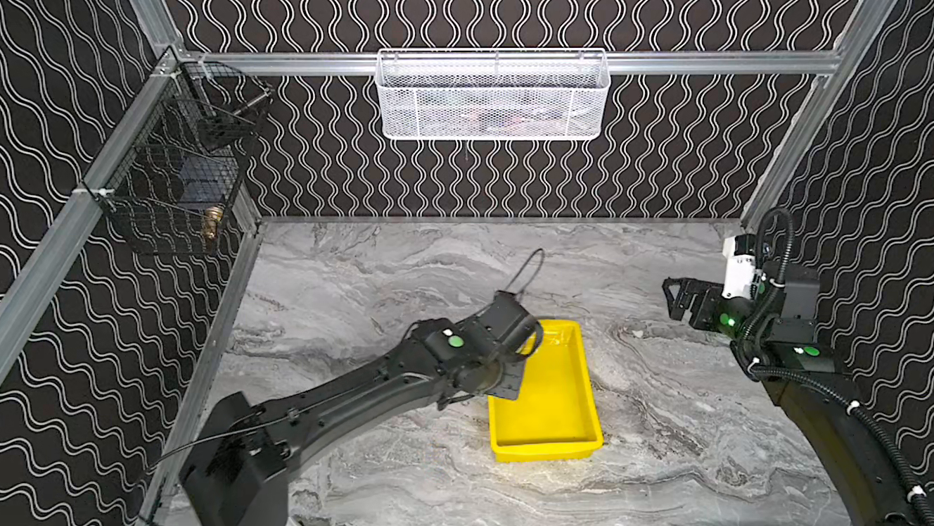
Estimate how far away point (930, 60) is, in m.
0.774
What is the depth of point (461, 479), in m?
0.865
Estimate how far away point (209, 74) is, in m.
0.942
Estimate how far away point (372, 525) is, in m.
0.821
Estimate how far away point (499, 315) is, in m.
0.627
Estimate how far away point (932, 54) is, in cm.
76.9
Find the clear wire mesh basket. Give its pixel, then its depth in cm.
(456, 89), 60.9 cm
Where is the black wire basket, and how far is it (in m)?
(176, 187), 0.940 m
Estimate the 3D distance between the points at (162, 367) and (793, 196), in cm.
129.6
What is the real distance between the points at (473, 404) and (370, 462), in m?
0.202
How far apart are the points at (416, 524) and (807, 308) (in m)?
0.629
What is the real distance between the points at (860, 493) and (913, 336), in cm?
46.9
